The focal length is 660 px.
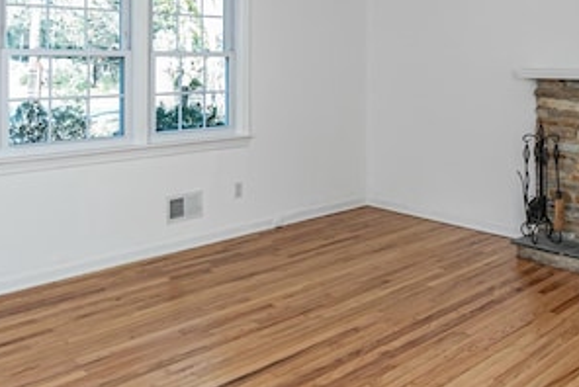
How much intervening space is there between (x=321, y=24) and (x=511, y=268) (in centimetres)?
267

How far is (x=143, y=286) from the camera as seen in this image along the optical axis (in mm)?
4291

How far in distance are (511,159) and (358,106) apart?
164cm

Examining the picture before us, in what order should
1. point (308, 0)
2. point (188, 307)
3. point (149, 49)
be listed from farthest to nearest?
1. point (308, 0)
2. point (149, 49)
3. point (188, 307)

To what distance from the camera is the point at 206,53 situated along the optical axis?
5126mm

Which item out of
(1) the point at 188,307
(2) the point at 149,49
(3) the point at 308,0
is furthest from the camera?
(3) the point at 308,0

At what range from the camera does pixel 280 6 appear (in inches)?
215

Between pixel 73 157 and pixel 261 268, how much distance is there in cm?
147

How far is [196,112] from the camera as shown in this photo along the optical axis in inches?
204

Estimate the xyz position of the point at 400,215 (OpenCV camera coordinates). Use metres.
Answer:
(1.01, 0.19, 6.07)

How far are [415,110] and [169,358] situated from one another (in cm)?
349

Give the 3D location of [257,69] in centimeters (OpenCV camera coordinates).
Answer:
(-27, -104, 537)

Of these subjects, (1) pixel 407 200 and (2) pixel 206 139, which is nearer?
(2) pixel 206 139

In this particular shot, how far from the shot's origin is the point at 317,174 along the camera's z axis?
19.8 ft

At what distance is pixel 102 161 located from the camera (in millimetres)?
4555

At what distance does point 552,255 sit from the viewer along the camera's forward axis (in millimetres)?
4621

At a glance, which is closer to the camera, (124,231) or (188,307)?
(188,307)

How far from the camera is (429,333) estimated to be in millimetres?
3578

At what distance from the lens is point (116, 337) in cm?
355

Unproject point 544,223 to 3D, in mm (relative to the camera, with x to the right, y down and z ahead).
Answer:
(1915, 214, 4962)

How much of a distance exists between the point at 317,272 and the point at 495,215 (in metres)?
1.77

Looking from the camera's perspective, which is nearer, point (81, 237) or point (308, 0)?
point (81, 237)

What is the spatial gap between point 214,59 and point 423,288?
2415 mm
